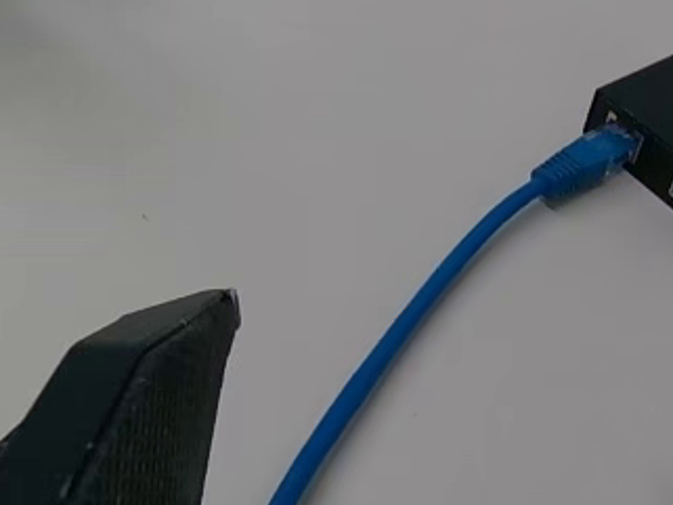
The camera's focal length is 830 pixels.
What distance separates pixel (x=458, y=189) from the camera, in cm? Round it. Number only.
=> 23
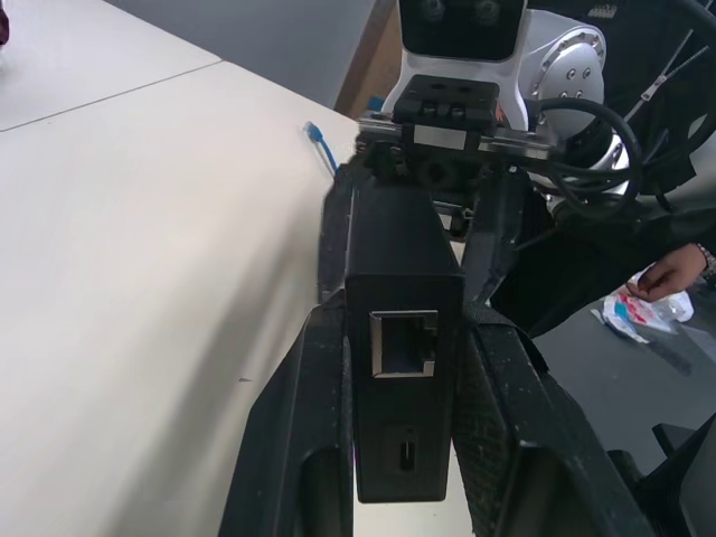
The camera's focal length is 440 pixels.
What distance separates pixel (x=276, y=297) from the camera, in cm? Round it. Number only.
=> 28
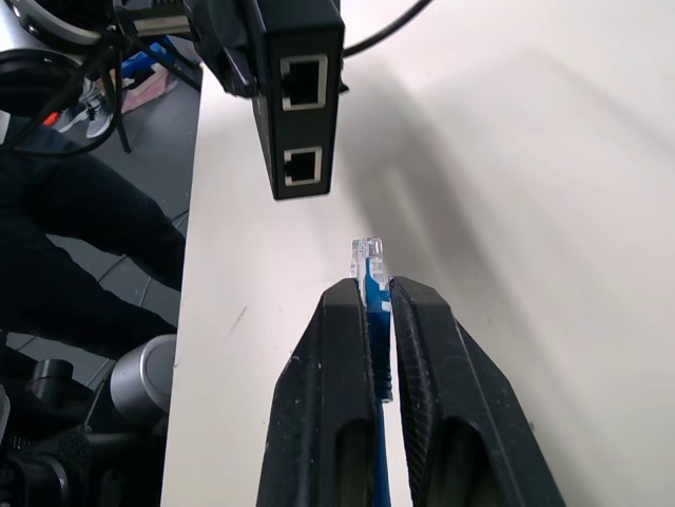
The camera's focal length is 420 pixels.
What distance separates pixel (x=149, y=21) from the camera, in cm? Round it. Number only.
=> 18
